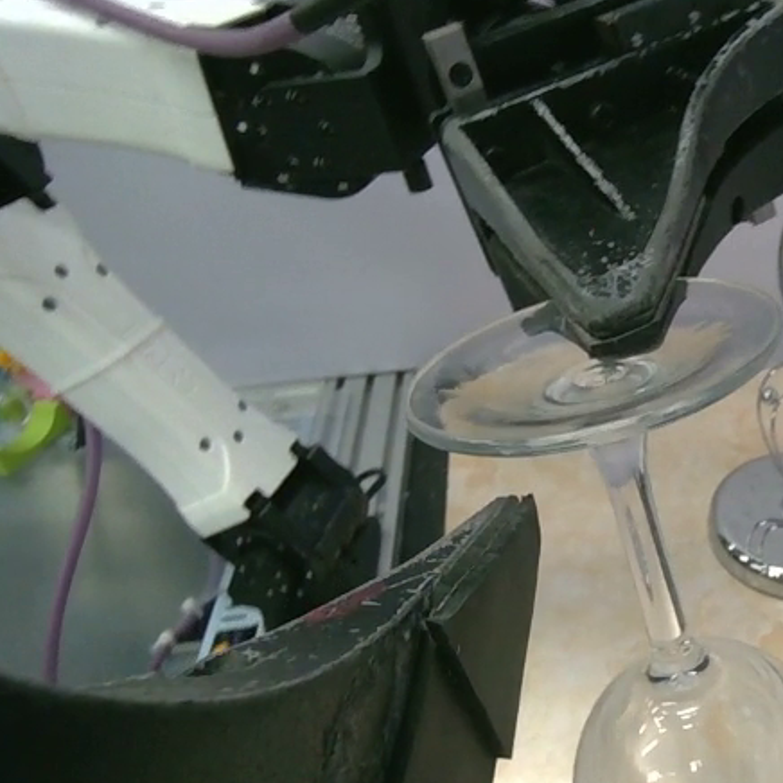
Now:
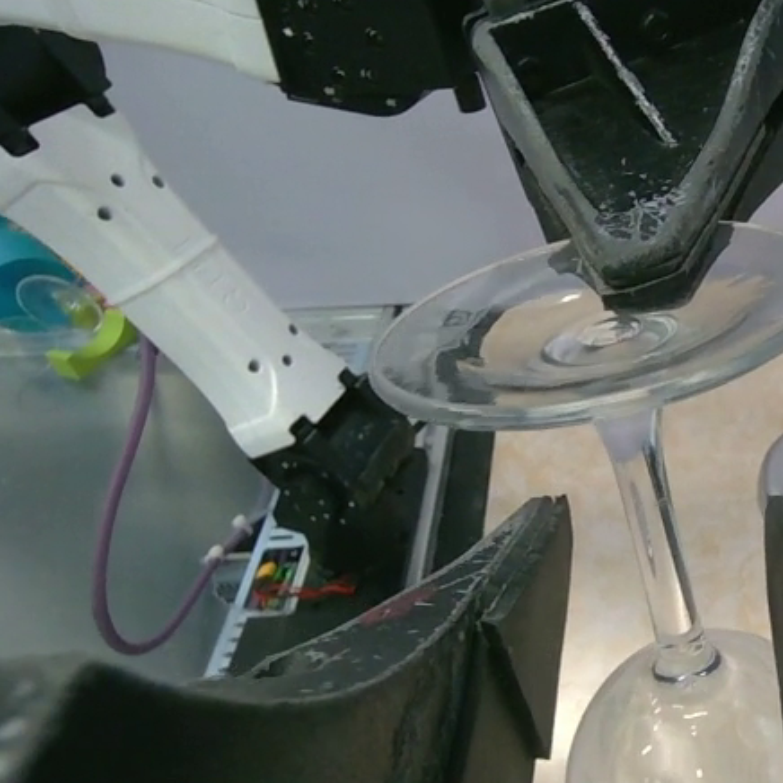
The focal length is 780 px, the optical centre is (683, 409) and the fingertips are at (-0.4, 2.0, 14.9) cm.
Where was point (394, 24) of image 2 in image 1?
[346, 116]
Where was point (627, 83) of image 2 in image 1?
[585, 167]
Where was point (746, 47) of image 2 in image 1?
[684, 133]
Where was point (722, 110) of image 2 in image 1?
[671, 186]
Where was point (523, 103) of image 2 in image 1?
[498, 187]
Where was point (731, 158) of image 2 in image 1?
[682, 225]
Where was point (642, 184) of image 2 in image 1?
[611, 251]
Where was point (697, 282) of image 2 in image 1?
[665, 330]
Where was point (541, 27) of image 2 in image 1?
[502, 121]
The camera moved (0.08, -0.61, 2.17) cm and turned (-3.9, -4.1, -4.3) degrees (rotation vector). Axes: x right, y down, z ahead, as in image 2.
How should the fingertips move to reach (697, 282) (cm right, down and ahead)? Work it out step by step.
Same point in image 1: (665, 330)
Lens distortion: too large to triangulate
Estimated depth ≈ 13.0 cm
Right of the camera = (x − centre x) × depth / focal length = (697 − 683) × 13.0 / 780 = 0.2 cm
Down from the camera = (y − centre y) × depth / focal length = (282 − 409) × 13.0 / 780 = -2.1 cm
Offset = (right, down, depth) − fingertips = (0.2, -2.1, 13.0) − (-0.4, 2.0, 14.9) = (0.6, -4.1, -1.9) cm
If I closed now, would that point be between the fingertips? no
